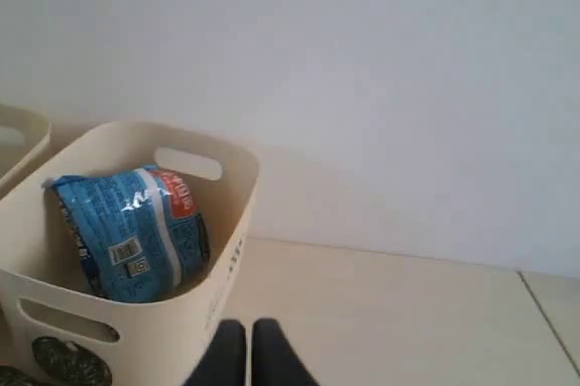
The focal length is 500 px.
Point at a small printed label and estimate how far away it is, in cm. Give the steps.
Pixel: (128, 249)
Edges: (110, 256), (140, 244)
Apparent size = √((140 − 110)² + (256 − 244)²) = 32 px
True size ≈ 2.8 cm
Depth = focal length × true size / apparent size = 500 × 2.8 / 32 = 43.8 cm
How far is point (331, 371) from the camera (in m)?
0.474
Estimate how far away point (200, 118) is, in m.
0.522
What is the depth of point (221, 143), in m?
0.506
